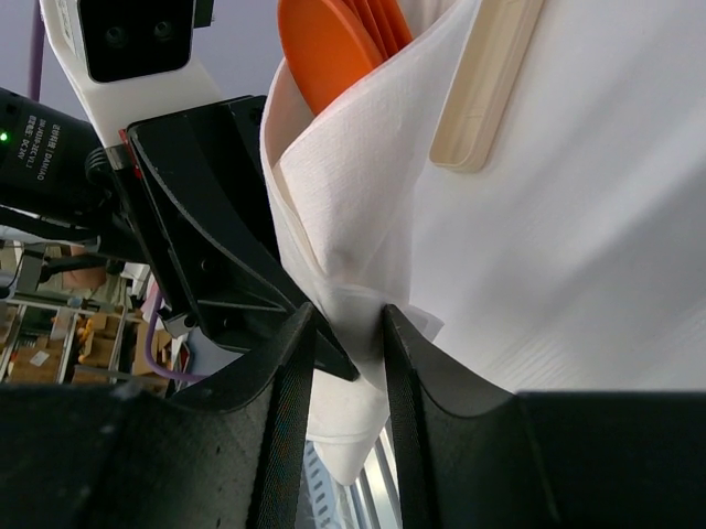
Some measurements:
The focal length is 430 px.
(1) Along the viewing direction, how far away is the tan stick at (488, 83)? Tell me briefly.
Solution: Close to 31.8 cm.
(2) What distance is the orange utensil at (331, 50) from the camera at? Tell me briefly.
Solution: Roughly 9.6 cm from the viewpoint.
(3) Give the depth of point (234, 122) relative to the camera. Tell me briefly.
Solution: Close to 17.9 cm.
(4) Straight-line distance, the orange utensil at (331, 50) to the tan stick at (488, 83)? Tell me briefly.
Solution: About 26.0 cm, straight-line.
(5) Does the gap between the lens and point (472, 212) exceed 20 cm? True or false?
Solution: true
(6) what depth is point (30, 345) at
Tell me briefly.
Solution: Its depth is about 352.4 cm.
